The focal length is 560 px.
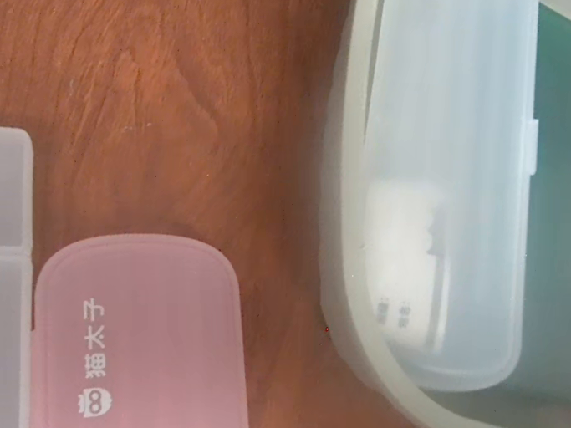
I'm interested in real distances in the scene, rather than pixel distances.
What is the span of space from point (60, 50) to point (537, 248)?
0.23m

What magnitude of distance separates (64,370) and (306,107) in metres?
0.15

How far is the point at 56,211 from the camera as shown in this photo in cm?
22.4

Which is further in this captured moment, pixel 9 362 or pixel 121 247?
pixel 121 247

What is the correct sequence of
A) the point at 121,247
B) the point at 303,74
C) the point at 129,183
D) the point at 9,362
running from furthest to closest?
1. the point at 303,74
2. the point at 129,183
3. the point at 121,247
4. the point at 9,362

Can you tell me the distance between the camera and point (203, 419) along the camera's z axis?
20.6 centimetres

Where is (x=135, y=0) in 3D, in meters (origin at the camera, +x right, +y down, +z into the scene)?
(-0.066, -0.087, 0.260)

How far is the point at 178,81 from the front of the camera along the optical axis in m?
0.26

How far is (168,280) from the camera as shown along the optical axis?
214mm

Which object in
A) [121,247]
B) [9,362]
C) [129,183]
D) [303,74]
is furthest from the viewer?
[303,74]

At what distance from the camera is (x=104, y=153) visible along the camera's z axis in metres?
0.24

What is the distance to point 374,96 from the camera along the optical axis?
0.887 feet

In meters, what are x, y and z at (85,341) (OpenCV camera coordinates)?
(-0.070, 0.042, 0.197)

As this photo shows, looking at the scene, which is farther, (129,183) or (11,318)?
(129,183)

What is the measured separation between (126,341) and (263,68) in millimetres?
137

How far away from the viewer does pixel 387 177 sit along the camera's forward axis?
255mm

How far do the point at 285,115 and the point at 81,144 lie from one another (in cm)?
9.2

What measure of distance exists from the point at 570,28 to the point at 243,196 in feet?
0.69

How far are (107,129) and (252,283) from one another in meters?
0.09

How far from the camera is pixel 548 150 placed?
28.3cm

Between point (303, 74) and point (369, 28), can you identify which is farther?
point (303, 74)

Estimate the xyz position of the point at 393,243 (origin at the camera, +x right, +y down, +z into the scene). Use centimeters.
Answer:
(4.7, 1.3, 24.2)

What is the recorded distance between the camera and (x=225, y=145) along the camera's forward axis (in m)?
0.26
